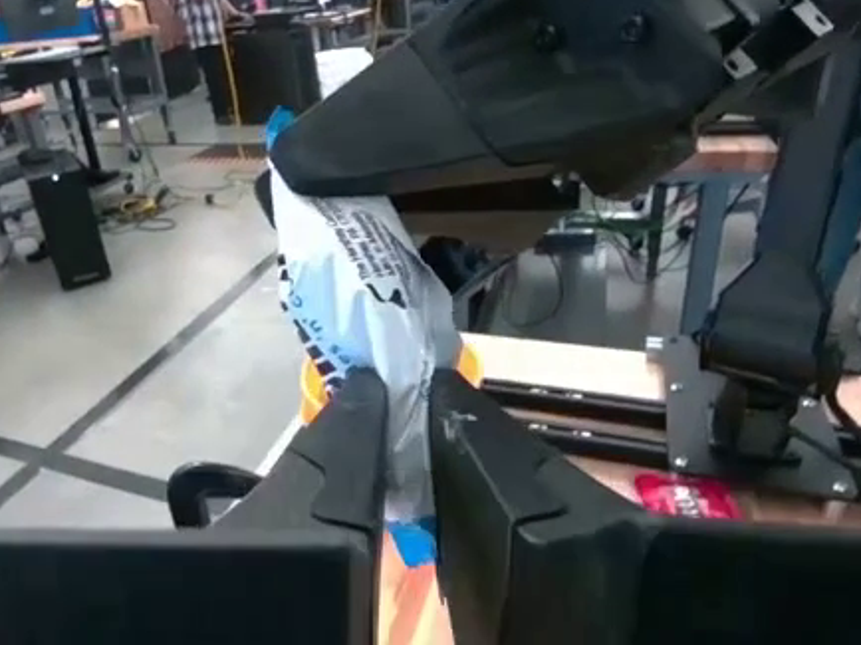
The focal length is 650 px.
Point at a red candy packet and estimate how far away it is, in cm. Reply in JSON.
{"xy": [673, 495], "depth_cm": 50.0}
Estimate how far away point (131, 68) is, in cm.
519.9
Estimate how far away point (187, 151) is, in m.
5.25
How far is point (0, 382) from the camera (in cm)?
249.5
